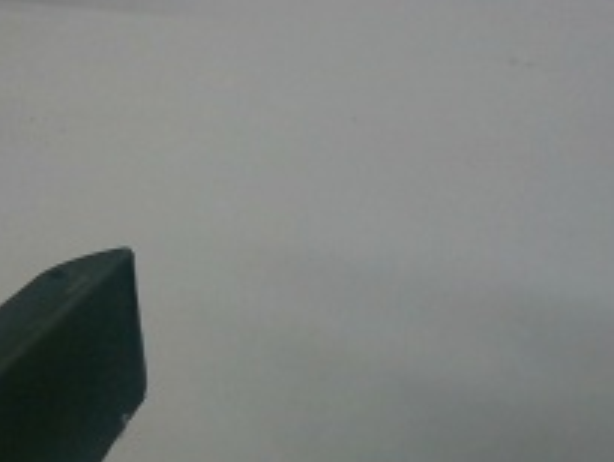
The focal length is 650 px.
### Which of the two, the point at <280, 31> or the point at <369, 175>, is further from the camera? Return JSON.
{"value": "point at <280, 31>"}

### What's the depth to the point at <312, 421>? (Unit: cm) A rough figure will do. Return JSON.
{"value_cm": 16}

### Which sits further from the lens, the point at <585, 166> or the point at <19, 127>? Return JSON.
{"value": "point at <19, 127>"}

### Now find how far the point at <280, 31> is from the point at <154, 187>. (Unit: cm) A rough figure will do. Return JSON.
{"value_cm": 8}

### Which has the larger distance to the camera, the point at <312, 454> or the point at <154, 187>? Return JSON.
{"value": "point at <154, 187>"}

